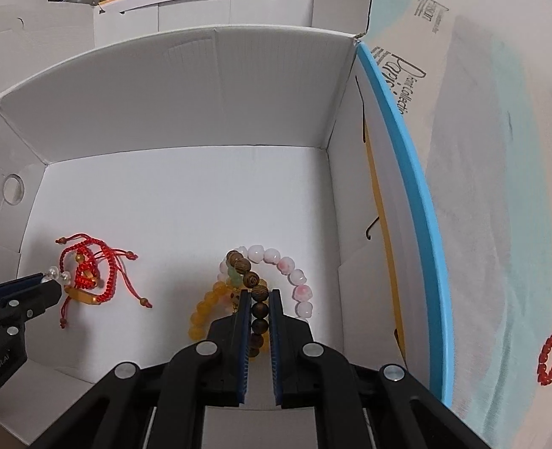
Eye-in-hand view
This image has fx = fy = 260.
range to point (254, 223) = 20.3 centimetres.
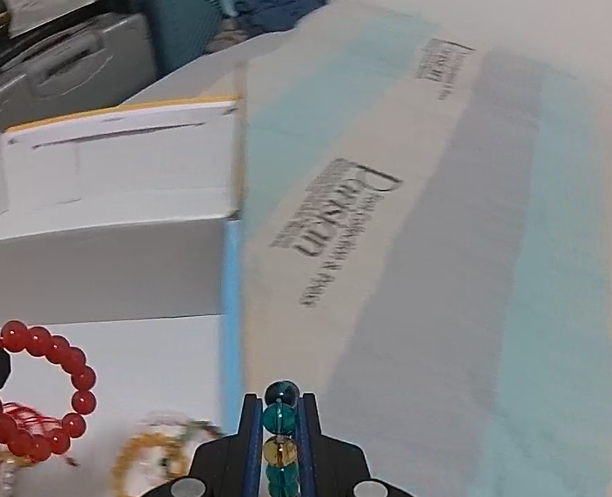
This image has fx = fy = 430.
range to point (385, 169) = 58.7 centimetres.
